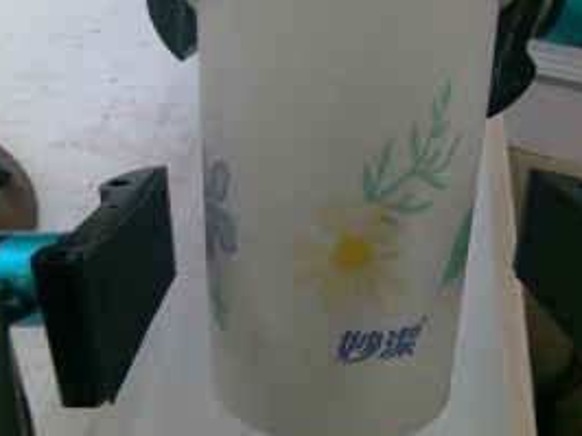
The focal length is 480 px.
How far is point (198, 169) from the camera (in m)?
0.224
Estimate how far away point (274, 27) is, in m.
0.064
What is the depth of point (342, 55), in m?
0.061
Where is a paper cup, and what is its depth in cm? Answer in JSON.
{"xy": [348, 18], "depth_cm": 5.9}
